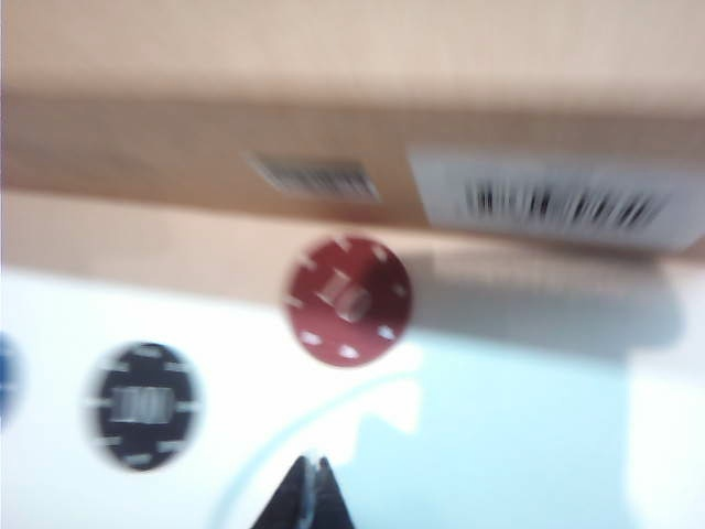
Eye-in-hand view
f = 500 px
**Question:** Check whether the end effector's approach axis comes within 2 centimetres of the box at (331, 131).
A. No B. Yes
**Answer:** A

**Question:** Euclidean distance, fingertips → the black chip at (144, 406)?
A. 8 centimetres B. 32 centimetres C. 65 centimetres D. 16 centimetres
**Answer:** A

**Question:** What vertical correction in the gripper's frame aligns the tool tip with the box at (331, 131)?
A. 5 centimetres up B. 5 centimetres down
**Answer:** A

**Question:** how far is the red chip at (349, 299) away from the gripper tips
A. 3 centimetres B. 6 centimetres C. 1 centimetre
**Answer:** B

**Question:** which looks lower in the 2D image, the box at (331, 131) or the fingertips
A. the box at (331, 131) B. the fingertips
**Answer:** B

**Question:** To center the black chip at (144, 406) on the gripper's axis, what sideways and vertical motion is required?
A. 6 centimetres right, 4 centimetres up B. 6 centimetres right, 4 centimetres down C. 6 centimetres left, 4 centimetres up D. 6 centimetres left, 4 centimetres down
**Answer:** D

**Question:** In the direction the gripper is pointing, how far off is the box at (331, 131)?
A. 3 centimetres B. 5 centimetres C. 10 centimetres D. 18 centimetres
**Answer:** A

